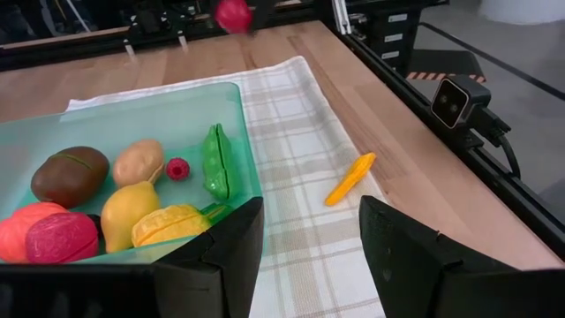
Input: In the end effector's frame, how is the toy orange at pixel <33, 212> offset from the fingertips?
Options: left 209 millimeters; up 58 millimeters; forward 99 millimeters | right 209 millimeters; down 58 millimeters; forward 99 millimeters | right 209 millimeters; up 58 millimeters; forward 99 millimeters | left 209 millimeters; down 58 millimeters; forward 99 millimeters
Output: left 209 millimeters; down 58 millimeters; forward 99 millimeters
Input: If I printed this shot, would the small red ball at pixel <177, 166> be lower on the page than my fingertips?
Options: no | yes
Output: no
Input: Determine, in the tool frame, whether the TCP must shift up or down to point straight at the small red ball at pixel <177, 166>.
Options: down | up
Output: down
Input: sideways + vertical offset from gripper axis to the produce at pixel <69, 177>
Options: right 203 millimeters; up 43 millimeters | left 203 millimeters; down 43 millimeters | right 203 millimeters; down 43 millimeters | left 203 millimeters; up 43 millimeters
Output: left 203 millimeters; down 43 millimeters
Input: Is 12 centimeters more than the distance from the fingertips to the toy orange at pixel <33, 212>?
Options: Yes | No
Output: No
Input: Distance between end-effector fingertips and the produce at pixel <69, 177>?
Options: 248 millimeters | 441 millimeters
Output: 248 millimeters
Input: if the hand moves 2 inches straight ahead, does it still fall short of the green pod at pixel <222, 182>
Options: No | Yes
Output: Yes
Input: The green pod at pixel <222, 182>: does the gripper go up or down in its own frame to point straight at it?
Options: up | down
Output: down
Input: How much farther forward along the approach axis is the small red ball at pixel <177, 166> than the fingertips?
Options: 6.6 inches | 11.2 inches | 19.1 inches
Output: 6.6 inches
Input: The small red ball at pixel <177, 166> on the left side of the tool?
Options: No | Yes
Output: Yes
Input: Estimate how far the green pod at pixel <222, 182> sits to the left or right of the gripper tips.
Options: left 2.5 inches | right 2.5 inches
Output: left 2.5 inches
